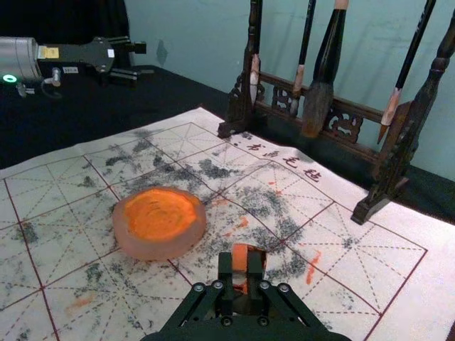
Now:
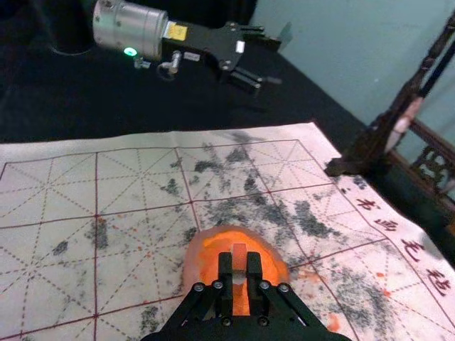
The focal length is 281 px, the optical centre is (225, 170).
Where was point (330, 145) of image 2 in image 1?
[219, 119]
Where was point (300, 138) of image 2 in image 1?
[193, 121]
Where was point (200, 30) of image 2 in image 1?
[72, 48]
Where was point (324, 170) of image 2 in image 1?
[217, 136]
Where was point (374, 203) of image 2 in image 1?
[260, 145]
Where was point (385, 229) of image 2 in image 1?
[270, 156]
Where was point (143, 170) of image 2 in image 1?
[57, 178]
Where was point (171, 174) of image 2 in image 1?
[85, 173]
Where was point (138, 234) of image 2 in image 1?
[66, 221]
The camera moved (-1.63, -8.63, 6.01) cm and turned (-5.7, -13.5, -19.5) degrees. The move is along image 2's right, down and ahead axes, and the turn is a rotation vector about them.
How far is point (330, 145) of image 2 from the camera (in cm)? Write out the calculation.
In image 1: (219, 119)
Lens distortion: small
With the camera's turn undone = (219, 119) rotated by (5.7, 13.5, 19.5) degrees = (309, 100)
Disparity in y = 100 − 145 = -45 px
Pixels from centre = 100 − 170 = -70 px
Depth = (focal length × move down − pixels from centre × move ahead) ÷ disparity = (281 × (-8.63) − (-70) × 6.01) ÷ (-45) = (-2425.03 − (-420.7)) ÷ (-45) = -2004.33 ÷ (-45) = 44.5 cm
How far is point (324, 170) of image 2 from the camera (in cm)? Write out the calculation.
In image 1: (217, 136)
Lens distortion: small
With the camera's turn undone = (217, 136) rotated by (5.7, 13.5, 19.5) degrees = (301, 117)
Disparity in y = 117 − 170 = -53 px
Pixels from centre = 117 − 170 = -53 px
Depth = (focal length × move down − pixels from centre × move ahead) ÷ disparity = (281 × (-8.63) − (-53) × 6.01) ÷ (-53) = (-2425.03 − (-318.53)) ÷ (-53) = -2106.5 ÷ (-53) = 39.7 cm
